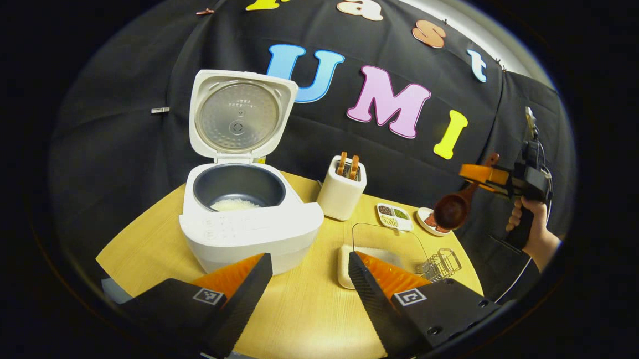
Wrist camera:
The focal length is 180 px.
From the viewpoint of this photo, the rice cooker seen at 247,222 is 220 millimeters away.
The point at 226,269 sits 102 millimeters from the camera.
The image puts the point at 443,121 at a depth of 676 millimeters.
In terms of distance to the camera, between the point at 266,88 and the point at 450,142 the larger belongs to the point at 450,142.
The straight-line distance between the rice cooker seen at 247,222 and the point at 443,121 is 935 millimeters.
